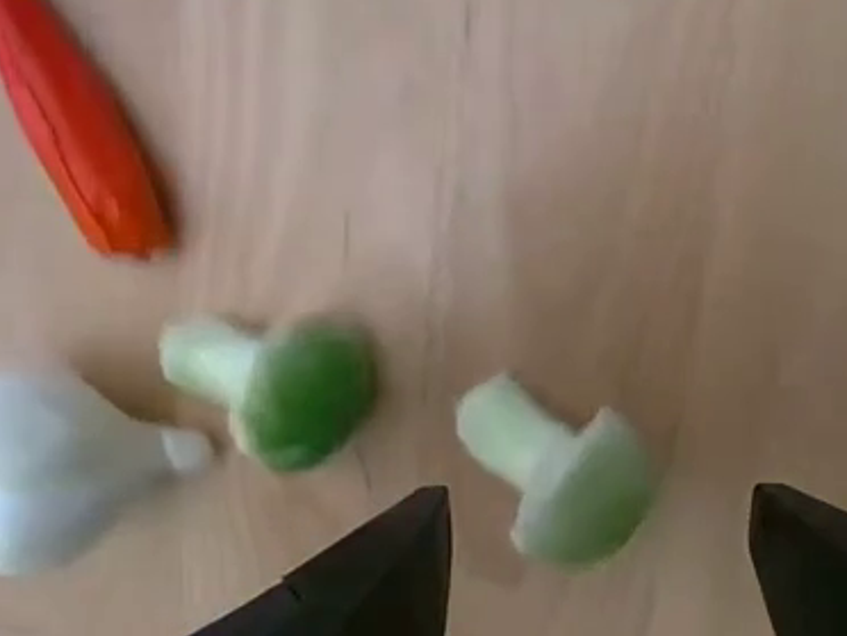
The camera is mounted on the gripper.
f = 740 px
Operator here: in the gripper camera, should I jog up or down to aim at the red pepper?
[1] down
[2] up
2
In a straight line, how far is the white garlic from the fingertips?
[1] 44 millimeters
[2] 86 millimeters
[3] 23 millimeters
2
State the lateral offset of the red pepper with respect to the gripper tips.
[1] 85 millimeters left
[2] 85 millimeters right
1
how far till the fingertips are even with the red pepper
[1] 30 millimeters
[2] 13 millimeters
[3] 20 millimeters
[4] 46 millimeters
1
